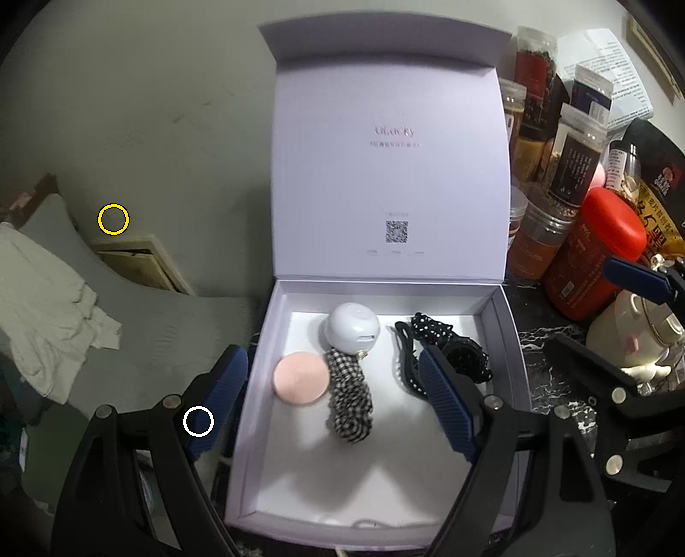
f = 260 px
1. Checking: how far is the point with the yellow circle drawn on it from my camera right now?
54.8 centimetres.
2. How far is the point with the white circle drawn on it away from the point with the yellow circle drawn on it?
Straight line: 79.6 centimetres.
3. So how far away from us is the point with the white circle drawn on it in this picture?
Its depth is about 6.5 centimetres.
